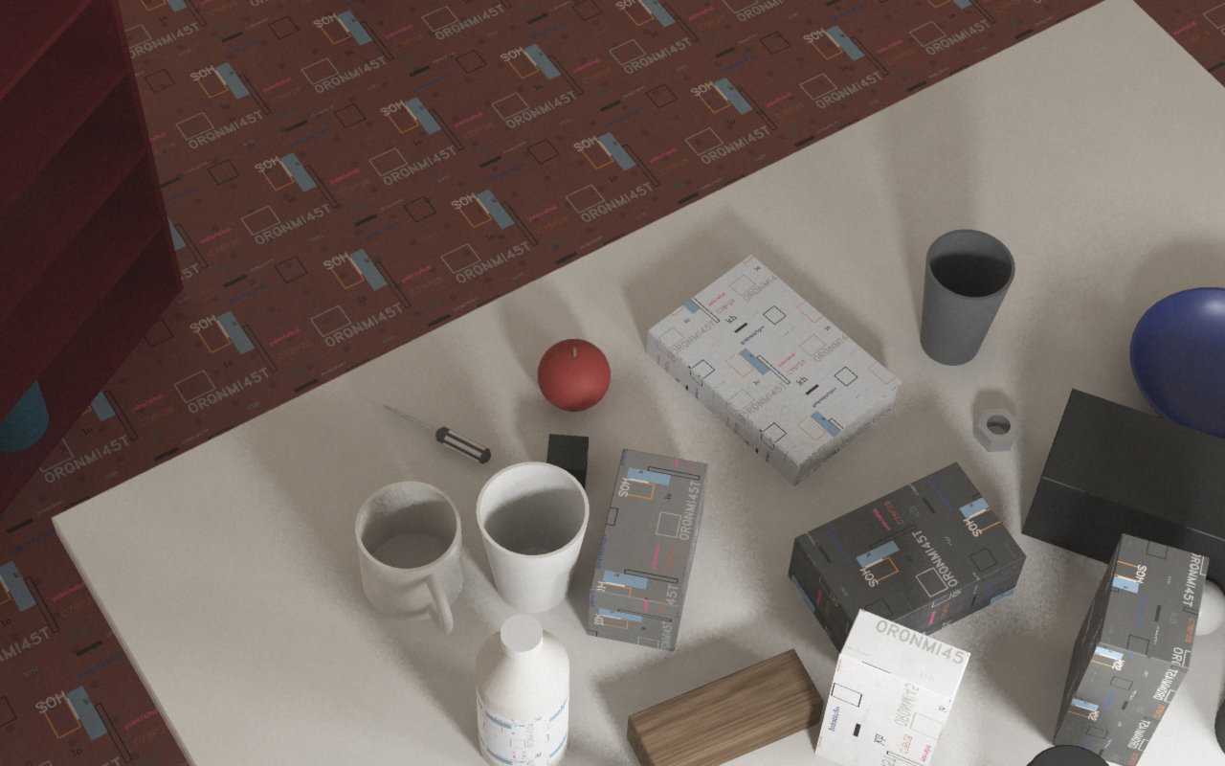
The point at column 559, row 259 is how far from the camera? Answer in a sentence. The camera's distance to the point at column 559, row 259 comes out to 2.82 metres.
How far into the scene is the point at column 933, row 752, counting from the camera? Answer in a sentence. The distance between the lens and the point at column 933, row 752 is 1.59 metres.
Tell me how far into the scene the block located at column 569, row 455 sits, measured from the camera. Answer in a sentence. The block located at column 569, row 455 lies at roughly 1.78 metres from the camera.
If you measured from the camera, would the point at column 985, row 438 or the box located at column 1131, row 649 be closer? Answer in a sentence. In this photo, of the point at column 985, row 438 and the box located at column 1131, row 649, the one closer to the camera is the box located at column 1131, row 649.
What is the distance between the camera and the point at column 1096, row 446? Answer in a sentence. Seen from the camera, the point at column 1096, row 446 lies at a depth of 1.73 metres.
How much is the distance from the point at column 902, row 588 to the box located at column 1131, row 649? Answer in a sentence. As the crow flies, the point at column 902, row 588 to the box located at column 1131, row 649 is 0.21 metres.
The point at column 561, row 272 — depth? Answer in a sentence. The camera is separated from the point at column 561, row 272 by 1.93 metres.
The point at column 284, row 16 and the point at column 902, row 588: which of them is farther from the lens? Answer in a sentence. Of the two, the point at column 284, row 16 and the point at column 902, row 588, the farther is the point at column 284, row 16.
